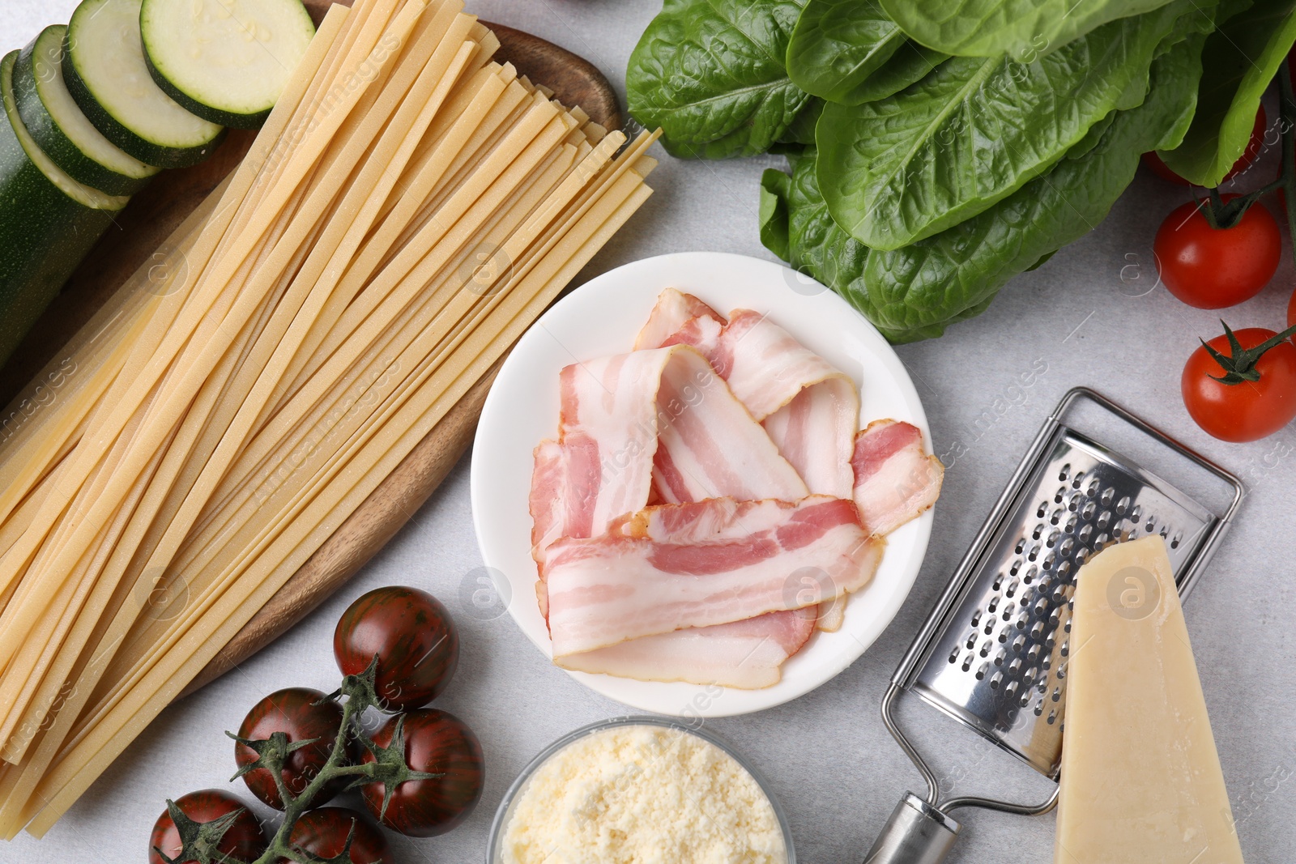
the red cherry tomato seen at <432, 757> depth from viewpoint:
39 centimeters
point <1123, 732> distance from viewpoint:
39 centimeters
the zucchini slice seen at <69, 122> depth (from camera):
40 centimeters
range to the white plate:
42 centimeters
